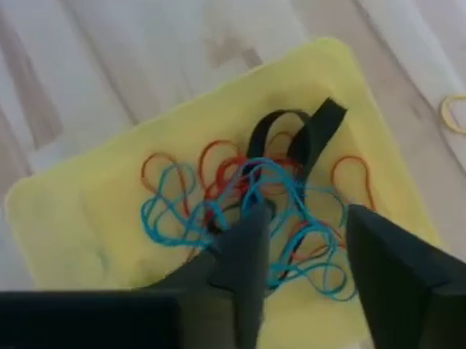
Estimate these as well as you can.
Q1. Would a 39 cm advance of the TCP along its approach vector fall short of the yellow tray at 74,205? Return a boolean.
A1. false

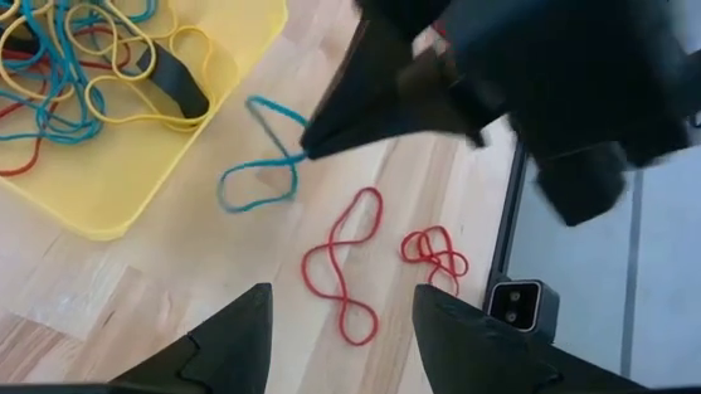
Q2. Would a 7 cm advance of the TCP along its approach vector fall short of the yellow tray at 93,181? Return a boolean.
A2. true

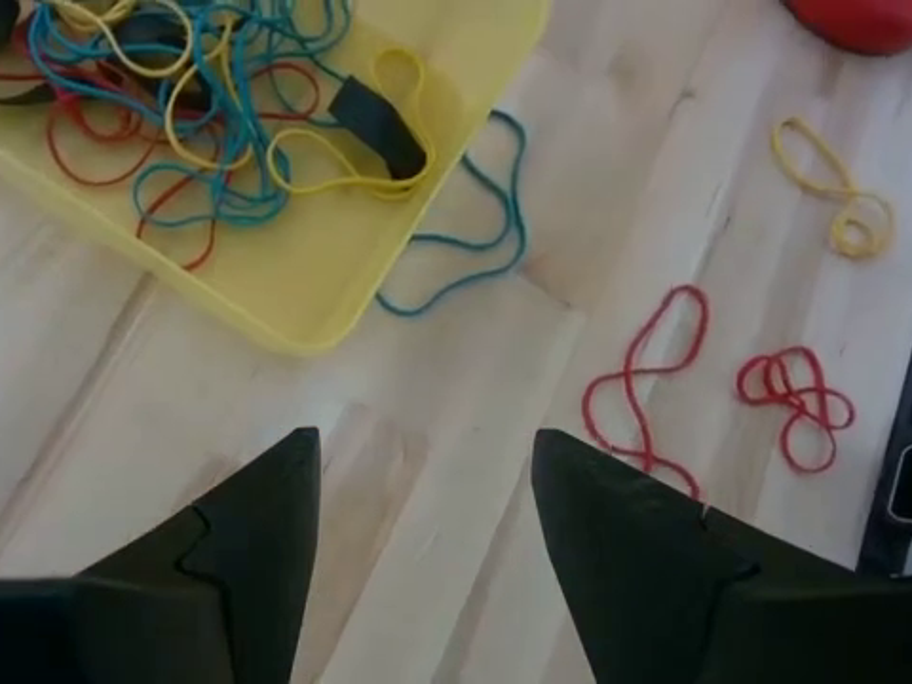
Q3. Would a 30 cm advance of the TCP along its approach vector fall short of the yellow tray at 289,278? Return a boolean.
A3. false

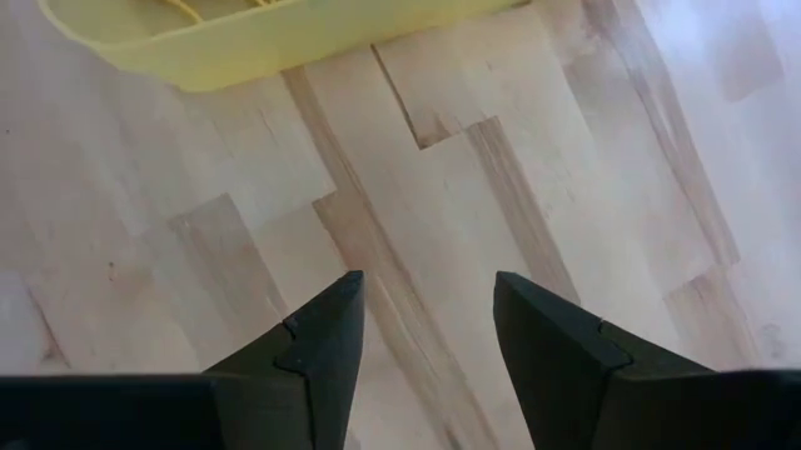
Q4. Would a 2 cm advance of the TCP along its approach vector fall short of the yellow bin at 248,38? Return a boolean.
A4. true

